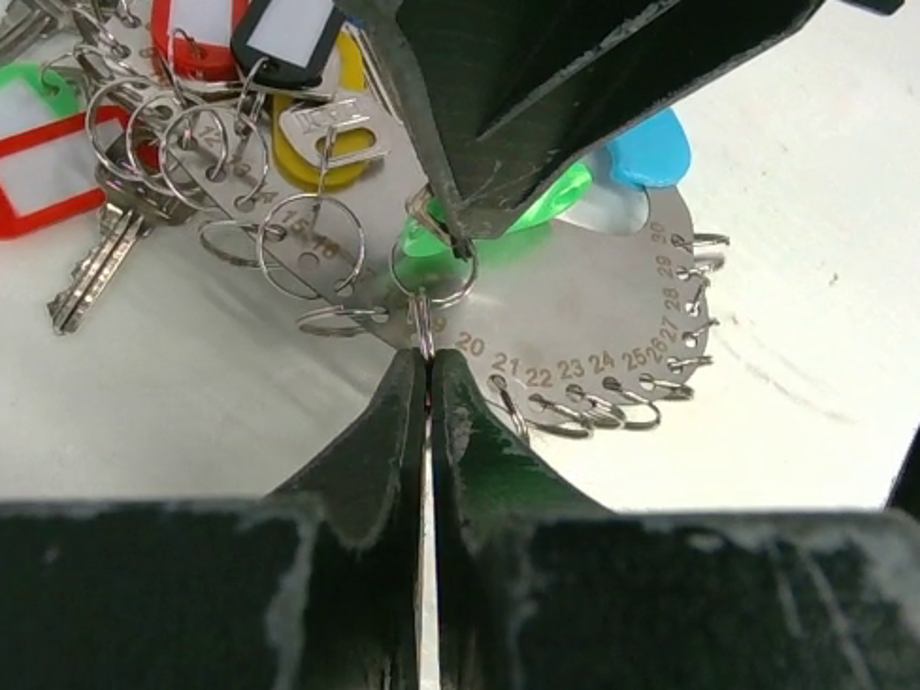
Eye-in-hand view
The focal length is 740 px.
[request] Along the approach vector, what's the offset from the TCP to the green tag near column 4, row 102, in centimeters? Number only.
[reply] 6
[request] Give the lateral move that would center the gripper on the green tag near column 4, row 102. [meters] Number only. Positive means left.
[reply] 0.10
